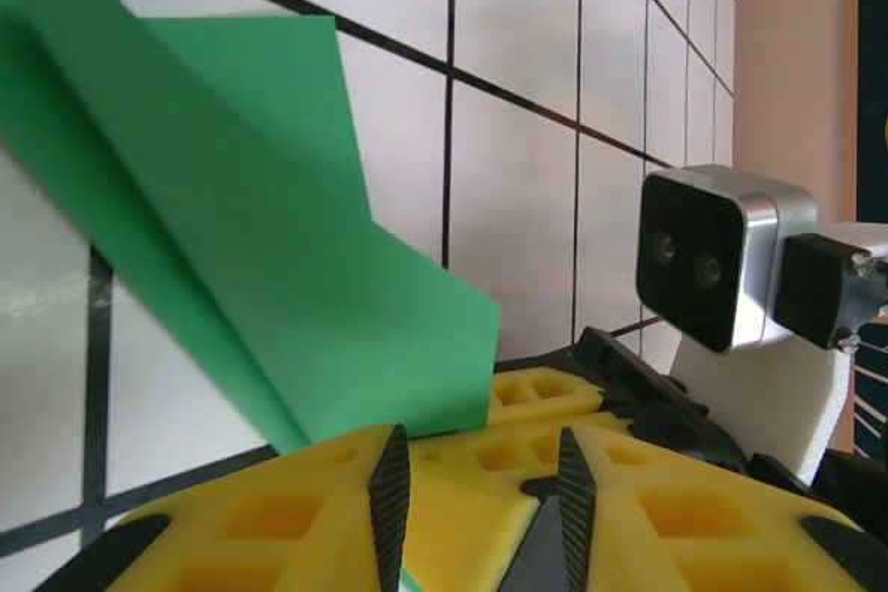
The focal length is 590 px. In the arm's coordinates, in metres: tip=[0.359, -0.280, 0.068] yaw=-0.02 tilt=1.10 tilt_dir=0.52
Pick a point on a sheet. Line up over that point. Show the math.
Sheet: at (269, 278)
Going straight down, the gripper lands at: (248, 401)
Offset right in the picture ≈ -0.003 m
Offset up in the picture ≈ 0.026 m
Picture right, in the arm's axes = (cos(yaw), sin(yaw)) = (cos(-0.02), sin(-0.02)) = (1.000, -0.020)
Picture up, in the arm's axes = (-sin(yaw), cos(yaw)) = (0.020, 1.000)
Move = offset right × picture right + offset up × picture up = -0.003 × (1.000, -0.020) + 0.026 × (0.020, 1.000) = (-0.002, 0.026) m
Goal = tip + move = (0.359, -0.280) + (-0.002, 0.026) = (0.357, -0.254) m
Distance to move = √((-0.002)² + 0.026²) = 0.026 m
Lined up to begin with (within 0.02 m)? 0.026 ≥ 0.02, so no
